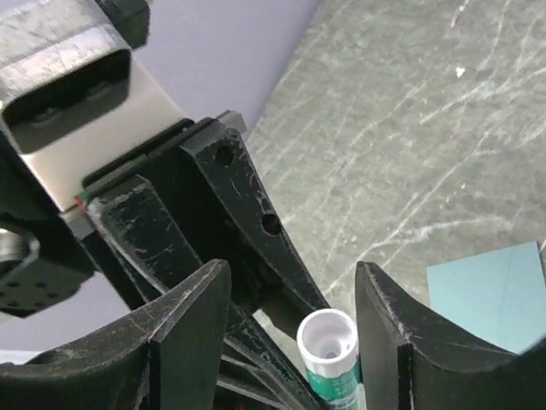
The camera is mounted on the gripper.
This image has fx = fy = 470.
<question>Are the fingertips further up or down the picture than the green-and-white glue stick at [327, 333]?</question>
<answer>Up.</answer>
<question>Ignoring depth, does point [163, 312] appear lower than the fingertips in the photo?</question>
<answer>Yep.</answer>
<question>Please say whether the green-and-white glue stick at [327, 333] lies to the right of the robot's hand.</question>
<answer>Yep.</answer>
